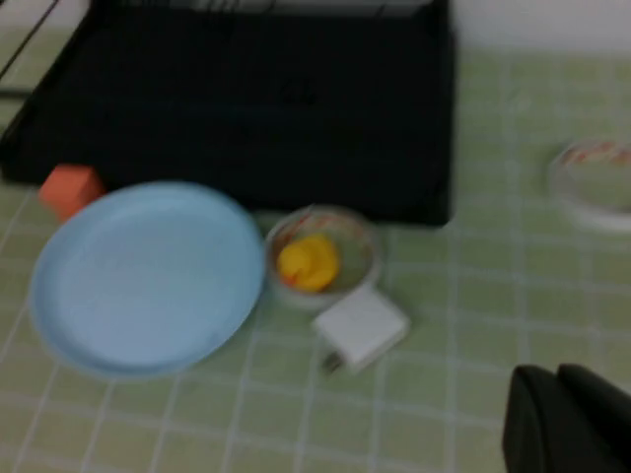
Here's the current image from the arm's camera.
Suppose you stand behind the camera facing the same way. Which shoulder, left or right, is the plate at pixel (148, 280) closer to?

left

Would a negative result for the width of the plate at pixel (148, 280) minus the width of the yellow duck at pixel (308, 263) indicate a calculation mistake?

yes

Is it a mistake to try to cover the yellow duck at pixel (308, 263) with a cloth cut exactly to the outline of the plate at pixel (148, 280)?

no

